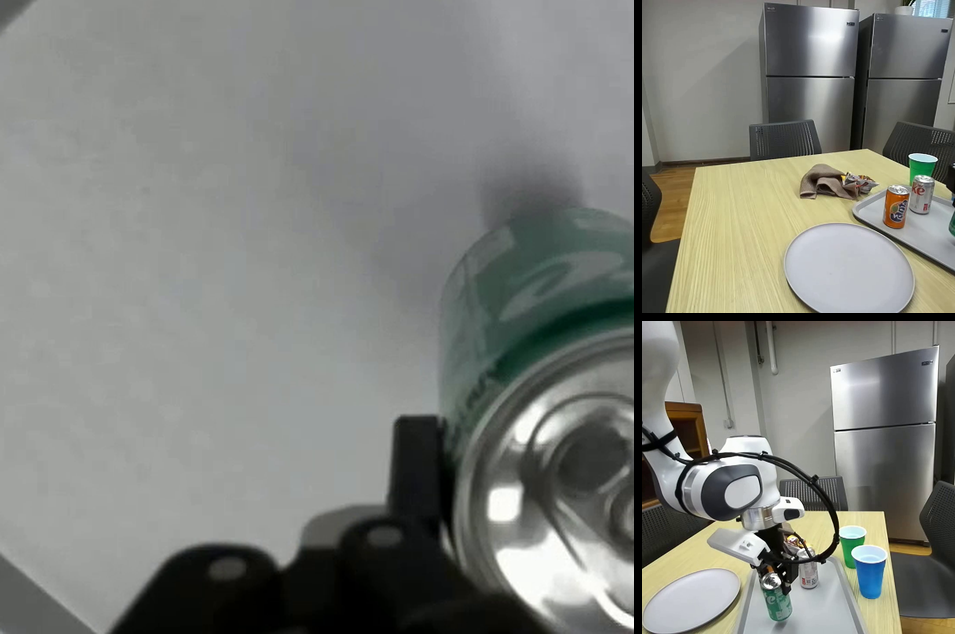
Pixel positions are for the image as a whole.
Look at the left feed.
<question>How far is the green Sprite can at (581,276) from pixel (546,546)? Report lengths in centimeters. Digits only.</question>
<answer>4</answer>
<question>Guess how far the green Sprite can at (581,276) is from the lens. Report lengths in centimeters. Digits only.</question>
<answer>15</answer>
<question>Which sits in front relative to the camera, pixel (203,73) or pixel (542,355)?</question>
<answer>pixel (542,355)</answer>
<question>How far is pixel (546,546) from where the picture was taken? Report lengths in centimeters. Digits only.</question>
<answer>14</answer>
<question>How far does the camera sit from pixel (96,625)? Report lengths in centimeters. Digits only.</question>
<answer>31</answer>
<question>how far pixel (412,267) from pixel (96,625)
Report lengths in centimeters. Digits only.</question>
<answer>15</answer>
